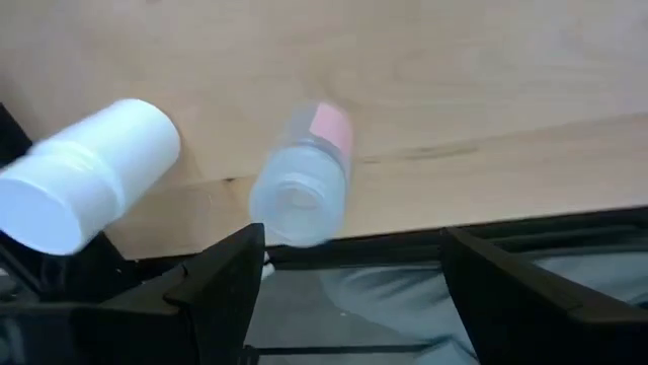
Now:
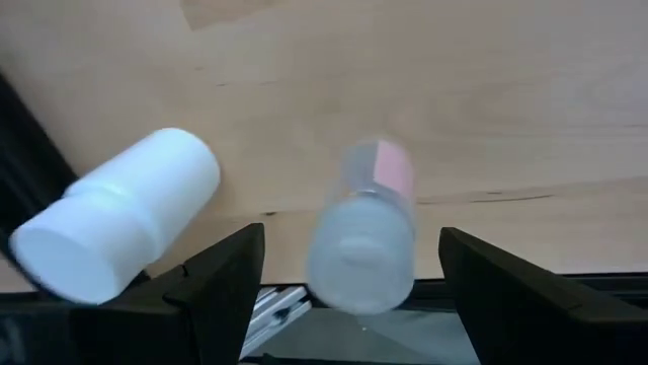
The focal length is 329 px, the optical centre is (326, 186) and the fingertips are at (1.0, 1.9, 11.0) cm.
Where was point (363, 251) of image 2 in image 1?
[301, 192]
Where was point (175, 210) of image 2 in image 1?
[139, 172]
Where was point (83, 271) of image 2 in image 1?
[52, 225]
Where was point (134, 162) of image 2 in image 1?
[97, 127]
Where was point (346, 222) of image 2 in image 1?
[284, 166]
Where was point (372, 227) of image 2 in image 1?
[304, 168]
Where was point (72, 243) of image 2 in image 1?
[41, 198]
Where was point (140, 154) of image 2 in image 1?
[102, 121]
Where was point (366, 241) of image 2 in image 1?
[298, 179]
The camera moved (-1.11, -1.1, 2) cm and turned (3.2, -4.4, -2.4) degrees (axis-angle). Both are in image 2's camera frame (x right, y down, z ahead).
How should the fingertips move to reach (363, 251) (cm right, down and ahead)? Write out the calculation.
Same point in image 1: (301, 192)
Lens distortion: small
With the camera's turn undone = (301, 192) rotated by (-3.2, 4.4, 2.4) degrees = (326, 210)
Parallax in y = 210 - 251 = -41 px
Pixels from centre = 210 - 186 = 24 px
Depth = (focal length * move down - pixels from centre * move ahead) / parallax = (329 * (-1.1) - 24 * 2) / (-41) = (-361.9 - 48) / (-41) = -409.9 / (-41) = 10.0 cm
Right of the camera = (x - centre x) * depth / focal length = (363 - 326) * 10.0 / 329 = 1.1 cm
Down from the camera = (y - centre y) * depth / focal length = (251 - 186) * 10.0 / 329 = 2.0 cm
Offset = (right, down, depth) - fingertips = (1.1, 2.0, 10.0) - (1.0, 1.9, 11.0) = (0.1, 0.1, -1.0) cm
Is that point where the fingertips would close? yes
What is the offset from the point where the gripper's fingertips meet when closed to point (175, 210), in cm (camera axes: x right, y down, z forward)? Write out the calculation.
Same point in image 1: (139, 172)
Lens distortion: small
With the camera's turn undone = (139, 172) rotated by (-3.2, 4.4, 2.4) degrees = (172, 184)
Parallax in y = 184 - 210 = -26 px
Pixels from centre = 184 - 186 = -2 px
Depth = (focal length * move down - pixels from centre * move ahead) / parallax = (329 * (-1.1) - (-2) * 2) / (-26) = (-361.9 - (-4)) / (-26) = -357.9 / (-26) = 13.8 cm
Right of the camera = (x - centre x) * depth / focal length = (175 - 326) * 13.8 / 329 = -6.3 cm
Down from the camera = (y - centre y) * depth / focal length = (210 - 186) * 13.8 / 329 = 1.0 cm
Offset = (right, down, depth) - fingertips = (-6.3, 1.0, 13.8) - (1.0, 1.9, 11.0) = (-7.3, -0.9, 2.8) cm
Is that point where the fingertips would close? no
